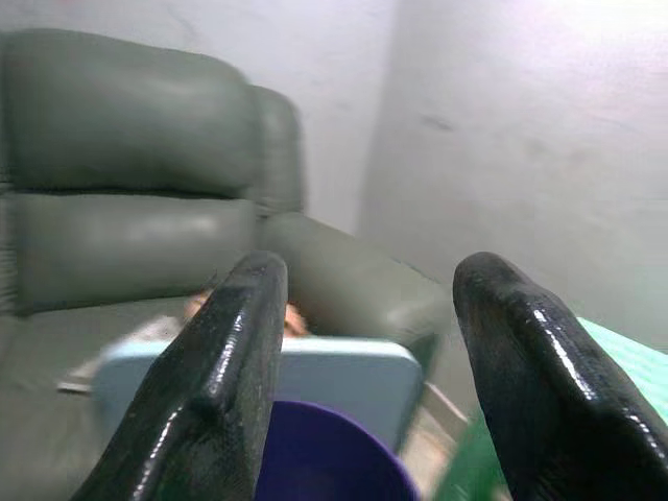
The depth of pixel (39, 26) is 1041 millimetres.
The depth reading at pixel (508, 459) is 73 millimetres.
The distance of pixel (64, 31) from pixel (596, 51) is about 1157 millimetres.
